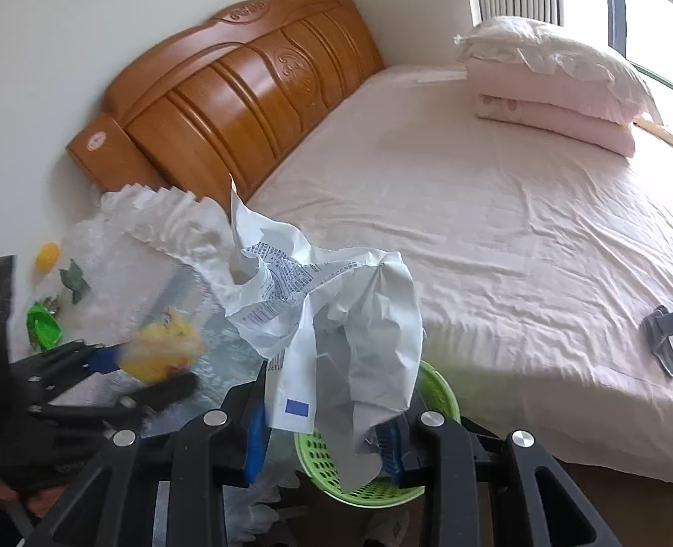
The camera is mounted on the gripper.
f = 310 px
What's the depth to pixel [379, 388]? No need to be exact.
Answer: The camera is 8 cm from pixel [379, 388].
I'd like the distance from the camera to pixel [273, 246]. No need to be exact.
Answer: 12 cm.
Need depth of pixel [390, 399] from the camera. No need to be exact.
Answer: I'd say 8 cm.
How far is pixel [273, 246] located from pixel [545, 207]? No need to be exact.
Answer: I'd say 78 cm.
Calculate the distance from pixel [379, 388] to pixel [283, 437]. No need to be exact.
Answer: Estimated: 56 cm.
